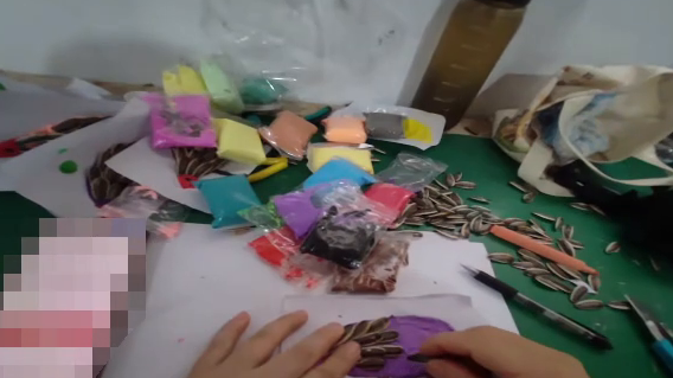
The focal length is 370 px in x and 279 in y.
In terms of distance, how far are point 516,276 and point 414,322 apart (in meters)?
0.12

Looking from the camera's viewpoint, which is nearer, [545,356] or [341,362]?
[545,356]

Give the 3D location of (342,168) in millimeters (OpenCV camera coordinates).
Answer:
(6, -26, 364)

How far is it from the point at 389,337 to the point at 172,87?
1.260 feet

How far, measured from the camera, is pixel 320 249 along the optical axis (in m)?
0.29

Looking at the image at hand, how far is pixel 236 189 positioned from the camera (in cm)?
33.5

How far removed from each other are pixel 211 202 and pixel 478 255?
25.0cm

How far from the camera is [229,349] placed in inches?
8.23

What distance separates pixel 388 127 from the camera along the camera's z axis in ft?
1.50

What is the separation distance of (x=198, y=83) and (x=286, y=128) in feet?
0.35

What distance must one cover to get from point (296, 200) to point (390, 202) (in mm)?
90

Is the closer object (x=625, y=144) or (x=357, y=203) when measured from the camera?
(x=357, y=203)

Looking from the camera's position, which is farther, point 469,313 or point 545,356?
point 469,313

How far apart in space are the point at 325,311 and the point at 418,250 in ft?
0.37

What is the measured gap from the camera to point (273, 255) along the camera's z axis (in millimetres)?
296

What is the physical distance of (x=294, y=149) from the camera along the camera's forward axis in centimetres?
39.5

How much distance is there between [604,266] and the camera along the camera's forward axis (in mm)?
351

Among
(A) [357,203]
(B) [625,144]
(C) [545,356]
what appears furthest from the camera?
(B) [625,144]

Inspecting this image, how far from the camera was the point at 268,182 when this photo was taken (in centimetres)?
39.3

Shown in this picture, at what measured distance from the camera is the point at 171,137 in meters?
0.35

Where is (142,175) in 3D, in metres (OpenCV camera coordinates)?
(-0.167, -0.014, 0.322)

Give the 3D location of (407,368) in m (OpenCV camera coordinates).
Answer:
(0.048, 0.163, 0.232)

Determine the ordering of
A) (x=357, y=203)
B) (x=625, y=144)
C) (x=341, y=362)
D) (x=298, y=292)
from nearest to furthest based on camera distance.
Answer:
(x=341, y=362)
(x=298, y=292)
(x=357, y=203)
(x=625, y=144)
